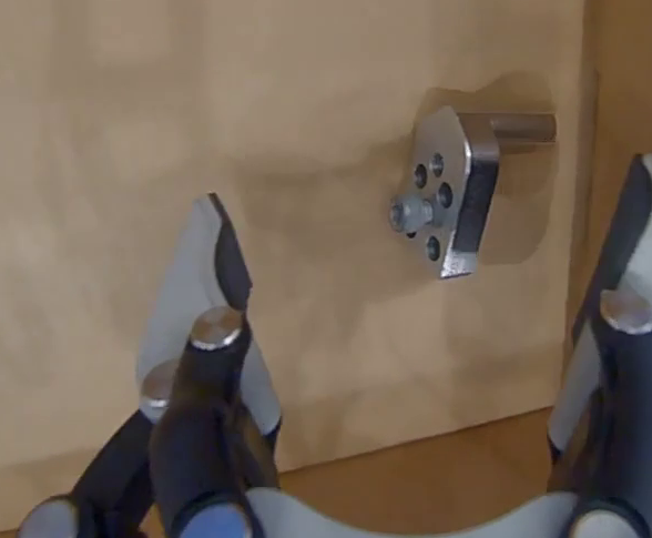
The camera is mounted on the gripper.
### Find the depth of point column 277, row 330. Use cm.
16.7 cm

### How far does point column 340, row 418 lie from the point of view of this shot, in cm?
19.0 cm

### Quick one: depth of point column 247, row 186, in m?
0.142 m

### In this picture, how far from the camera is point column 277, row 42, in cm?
12.2 cm

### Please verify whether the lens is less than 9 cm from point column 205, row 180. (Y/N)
N

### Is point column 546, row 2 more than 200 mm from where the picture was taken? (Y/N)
N

